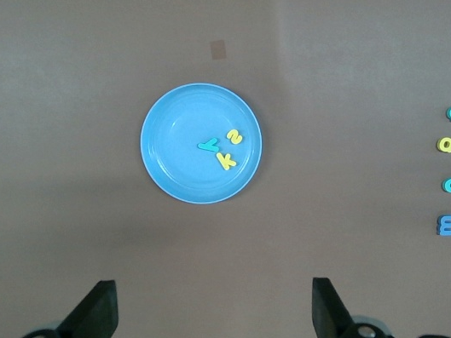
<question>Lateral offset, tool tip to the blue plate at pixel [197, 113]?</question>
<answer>left 2.2 in</answer>
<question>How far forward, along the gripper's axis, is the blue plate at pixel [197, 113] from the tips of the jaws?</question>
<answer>15.7 in</answer>
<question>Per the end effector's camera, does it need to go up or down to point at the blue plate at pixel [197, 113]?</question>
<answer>up</answer>
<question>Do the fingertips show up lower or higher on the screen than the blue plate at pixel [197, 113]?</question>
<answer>lower</answer>
